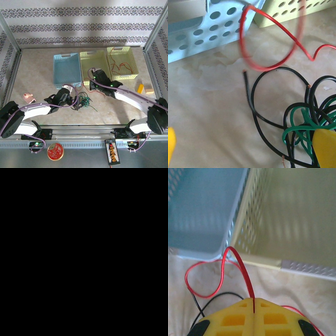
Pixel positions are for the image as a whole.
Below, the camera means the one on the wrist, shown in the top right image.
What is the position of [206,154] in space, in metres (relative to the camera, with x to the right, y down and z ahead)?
(-0.041, 0.064, 0.121)

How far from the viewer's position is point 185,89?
0.134 metres

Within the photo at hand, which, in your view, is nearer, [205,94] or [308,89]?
[205,94]

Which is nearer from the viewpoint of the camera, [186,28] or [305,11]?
[186,28]

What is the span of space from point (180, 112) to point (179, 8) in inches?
3.63

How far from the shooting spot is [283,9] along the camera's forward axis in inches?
6.56

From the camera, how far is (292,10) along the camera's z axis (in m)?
0.182

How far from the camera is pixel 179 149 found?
0.116m

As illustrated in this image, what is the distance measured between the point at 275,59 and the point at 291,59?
0.078ft

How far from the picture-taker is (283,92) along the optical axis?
0.538ft

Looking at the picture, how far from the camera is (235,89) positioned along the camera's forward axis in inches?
5.87

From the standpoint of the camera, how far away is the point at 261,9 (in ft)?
0.527

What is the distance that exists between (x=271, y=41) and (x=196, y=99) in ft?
0.392

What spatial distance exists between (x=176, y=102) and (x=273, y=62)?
0.387 ft

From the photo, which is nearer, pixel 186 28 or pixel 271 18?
pixel 186 28

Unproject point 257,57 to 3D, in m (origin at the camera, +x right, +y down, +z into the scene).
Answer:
(0.006, -0.033, 0.170)

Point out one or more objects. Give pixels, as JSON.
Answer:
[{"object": "black cable", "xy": [252, 98]}]

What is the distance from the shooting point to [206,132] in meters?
0.127
